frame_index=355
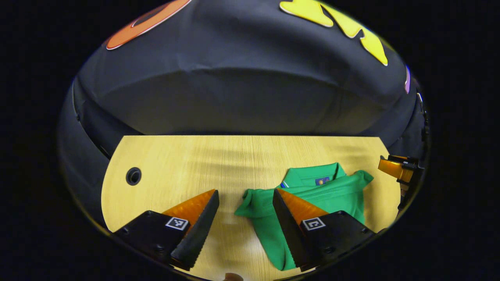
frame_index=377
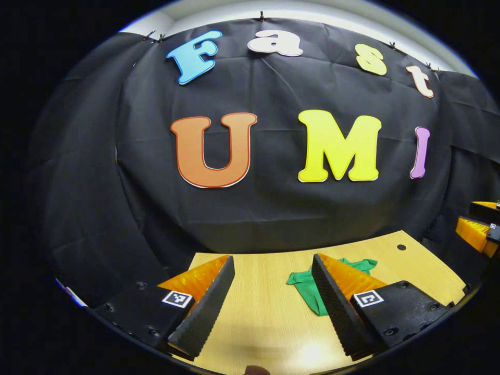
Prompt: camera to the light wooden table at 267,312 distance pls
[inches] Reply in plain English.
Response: Maybe 13 inches.

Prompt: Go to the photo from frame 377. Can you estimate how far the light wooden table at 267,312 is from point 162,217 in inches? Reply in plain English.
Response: Straight line: 21 inches.

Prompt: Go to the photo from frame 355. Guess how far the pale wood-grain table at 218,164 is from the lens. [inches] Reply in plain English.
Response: It's about 8 inches away.

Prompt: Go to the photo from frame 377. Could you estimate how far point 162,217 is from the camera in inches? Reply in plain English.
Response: Depth: 23 inches.

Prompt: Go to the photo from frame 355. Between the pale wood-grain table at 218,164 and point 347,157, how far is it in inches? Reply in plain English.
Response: roughly 12 inches

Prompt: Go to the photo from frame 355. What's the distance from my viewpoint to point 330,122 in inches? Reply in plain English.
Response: That's 10 inches.

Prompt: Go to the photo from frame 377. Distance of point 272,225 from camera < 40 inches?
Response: yes

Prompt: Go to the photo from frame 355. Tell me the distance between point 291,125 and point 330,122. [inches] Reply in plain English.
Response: About 4 inches.

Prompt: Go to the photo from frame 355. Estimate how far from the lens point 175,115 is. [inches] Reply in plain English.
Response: I'd say 8 inches.

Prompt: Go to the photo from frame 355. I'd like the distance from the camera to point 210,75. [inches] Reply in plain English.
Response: Estimated at 6 inches.

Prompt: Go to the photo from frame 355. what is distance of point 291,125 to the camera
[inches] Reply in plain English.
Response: Roughly 10 inches.

